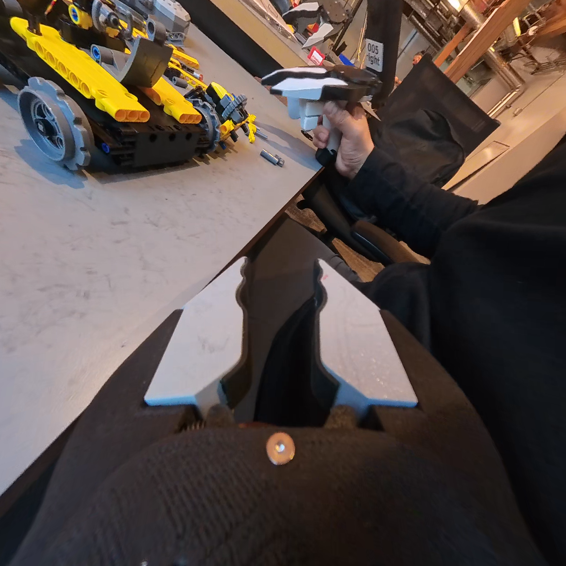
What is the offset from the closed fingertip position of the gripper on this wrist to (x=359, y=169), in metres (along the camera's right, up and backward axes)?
(0.127, 0.173, -0.240)

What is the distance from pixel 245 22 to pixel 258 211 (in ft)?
1.677

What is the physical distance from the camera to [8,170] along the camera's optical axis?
11.9cm

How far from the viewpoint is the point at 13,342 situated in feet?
0.280

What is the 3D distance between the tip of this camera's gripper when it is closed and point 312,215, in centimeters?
176.1

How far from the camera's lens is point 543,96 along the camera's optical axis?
4.459 metres

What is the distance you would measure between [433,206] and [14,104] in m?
0.467

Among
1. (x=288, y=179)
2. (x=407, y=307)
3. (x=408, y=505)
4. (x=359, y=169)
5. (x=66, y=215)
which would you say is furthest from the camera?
(x=359, y=169)

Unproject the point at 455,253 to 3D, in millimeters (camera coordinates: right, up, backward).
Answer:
(169, 29, -233)

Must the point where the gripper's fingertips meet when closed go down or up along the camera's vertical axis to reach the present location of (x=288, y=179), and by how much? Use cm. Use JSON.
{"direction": "up", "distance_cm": 11.6}

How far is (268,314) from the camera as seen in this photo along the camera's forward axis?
0.274m

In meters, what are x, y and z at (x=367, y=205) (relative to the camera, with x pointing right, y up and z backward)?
(0.153, 0.142, -0.432)

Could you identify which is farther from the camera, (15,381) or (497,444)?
(497,444)

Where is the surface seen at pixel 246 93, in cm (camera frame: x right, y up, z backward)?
(-6.4, 33.5, -41.9)

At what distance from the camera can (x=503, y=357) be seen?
0.153m

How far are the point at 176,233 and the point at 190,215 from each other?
2.4 centimetres

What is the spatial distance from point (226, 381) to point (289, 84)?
369mm

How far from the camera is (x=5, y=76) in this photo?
0.152 meters

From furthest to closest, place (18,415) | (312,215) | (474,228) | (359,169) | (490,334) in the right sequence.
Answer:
(312,215)
(359,169)
(474,228)
(490,334)
(18,415)

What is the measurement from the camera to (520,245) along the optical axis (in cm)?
19.6

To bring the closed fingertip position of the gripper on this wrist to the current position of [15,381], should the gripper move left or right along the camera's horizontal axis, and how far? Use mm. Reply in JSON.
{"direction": "left", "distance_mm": 90}

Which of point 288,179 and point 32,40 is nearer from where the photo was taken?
point 32,40

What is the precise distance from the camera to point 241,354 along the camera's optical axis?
7.5 cm

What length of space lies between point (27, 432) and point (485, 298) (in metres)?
0.265

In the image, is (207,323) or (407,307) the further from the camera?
(407,307)

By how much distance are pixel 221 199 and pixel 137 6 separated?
15.16 inches

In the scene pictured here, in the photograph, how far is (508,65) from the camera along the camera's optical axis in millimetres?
4780
